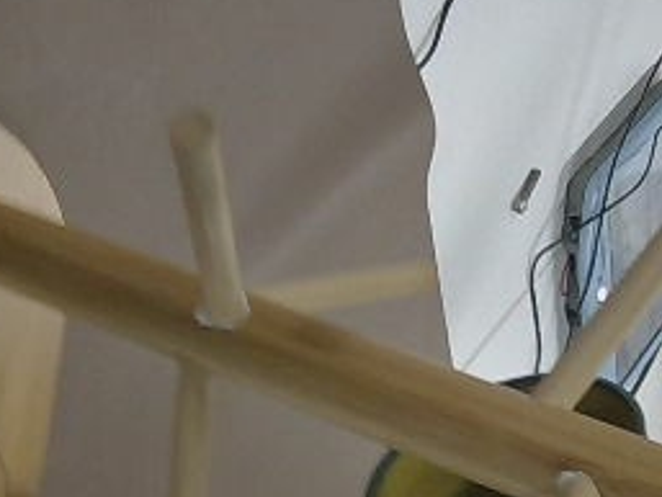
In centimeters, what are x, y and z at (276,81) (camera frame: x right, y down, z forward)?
(-2.2, -7.2, 53.5)

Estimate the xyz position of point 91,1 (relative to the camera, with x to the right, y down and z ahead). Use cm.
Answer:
(-8.2, -8.5, 44.3)

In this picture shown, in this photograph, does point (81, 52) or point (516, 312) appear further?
point (516, 312)

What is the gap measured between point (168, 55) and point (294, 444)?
0.228 m

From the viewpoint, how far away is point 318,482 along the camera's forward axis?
0.650 meters

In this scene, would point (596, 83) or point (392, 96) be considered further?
point (596, 83)

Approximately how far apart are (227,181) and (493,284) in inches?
19.95

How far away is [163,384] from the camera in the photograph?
52.4 cm

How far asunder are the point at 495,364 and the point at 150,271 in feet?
2.432

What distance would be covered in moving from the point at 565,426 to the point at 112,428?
27.7 centimetres

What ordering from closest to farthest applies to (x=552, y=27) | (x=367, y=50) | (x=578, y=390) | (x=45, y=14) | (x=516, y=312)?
1. (x=578, y=390)
2. (x=45, y=14)
3. (x=367, y=50)
4. (x=552, y=27)
5. (x=516, y=312)

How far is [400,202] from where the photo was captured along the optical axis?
25.23 inches

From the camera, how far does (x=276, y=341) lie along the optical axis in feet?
1.010

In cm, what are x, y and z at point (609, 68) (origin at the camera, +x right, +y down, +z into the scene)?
(24.9, -16.2, 107.0)

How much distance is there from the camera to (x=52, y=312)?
0.448 meters

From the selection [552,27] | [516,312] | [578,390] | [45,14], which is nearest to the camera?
[578,390]

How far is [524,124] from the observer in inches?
37.86

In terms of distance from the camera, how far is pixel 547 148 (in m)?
1.009

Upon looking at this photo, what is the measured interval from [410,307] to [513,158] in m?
0.318

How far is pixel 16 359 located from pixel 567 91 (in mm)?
674

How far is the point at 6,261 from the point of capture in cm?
36.0

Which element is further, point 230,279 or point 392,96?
point 392,96

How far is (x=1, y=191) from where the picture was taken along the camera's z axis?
41.6 cm
